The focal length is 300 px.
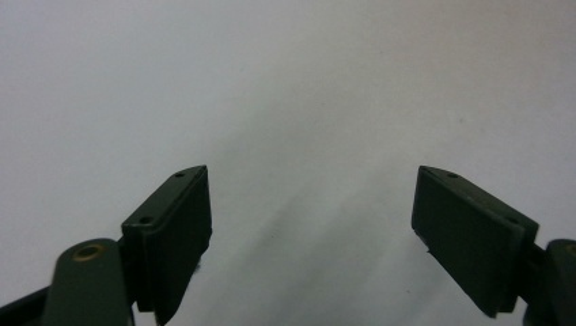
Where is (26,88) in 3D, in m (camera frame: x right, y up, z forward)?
(-0.176, 0.050, 0.197)

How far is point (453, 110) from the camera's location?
0.143 m

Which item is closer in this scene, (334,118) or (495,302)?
(495,302)

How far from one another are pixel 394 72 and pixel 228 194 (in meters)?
0.108

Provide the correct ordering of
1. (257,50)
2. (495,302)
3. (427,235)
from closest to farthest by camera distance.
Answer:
(495,302)
(427,235)
(257,50)

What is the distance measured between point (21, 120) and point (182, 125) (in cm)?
11.3

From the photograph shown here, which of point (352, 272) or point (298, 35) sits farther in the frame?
point (298, 35)

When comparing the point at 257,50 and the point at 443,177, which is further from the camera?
the point at 257,50

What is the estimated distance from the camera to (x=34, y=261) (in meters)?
0.143

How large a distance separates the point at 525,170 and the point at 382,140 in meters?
0.060

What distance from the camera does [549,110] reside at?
0.445 feet

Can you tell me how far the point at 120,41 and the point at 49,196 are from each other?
0.113 meters

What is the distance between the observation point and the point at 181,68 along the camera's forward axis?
0.184 metres

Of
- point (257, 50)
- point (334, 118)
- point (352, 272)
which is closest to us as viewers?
point (352, 272)

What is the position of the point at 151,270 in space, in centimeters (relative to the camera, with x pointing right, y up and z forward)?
(-3.0, -2.3, 6.3)

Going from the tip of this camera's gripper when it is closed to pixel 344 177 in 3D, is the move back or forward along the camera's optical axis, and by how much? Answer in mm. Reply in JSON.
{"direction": "forward", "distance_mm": 23}

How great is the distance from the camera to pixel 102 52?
0.664 ft

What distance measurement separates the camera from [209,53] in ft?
0.610

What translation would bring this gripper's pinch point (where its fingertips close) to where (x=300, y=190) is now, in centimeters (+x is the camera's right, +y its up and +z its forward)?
(-0.4, -0.5, 2.3)

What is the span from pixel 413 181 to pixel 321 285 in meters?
0.061

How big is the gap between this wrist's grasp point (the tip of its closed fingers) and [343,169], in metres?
0.030

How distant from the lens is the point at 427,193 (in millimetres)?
93

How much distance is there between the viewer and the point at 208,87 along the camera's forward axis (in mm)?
174

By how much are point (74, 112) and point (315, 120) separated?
0.495 ft

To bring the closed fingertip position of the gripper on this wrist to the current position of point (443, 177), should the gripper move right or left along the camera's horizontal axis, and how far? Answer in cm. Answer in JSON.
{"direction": "right", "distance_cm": 3.8}

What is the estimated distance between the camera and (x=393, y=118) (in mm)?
146

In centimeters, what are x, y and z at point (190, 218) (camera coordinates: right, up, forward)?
(-2.6, -1.5, 8.0)
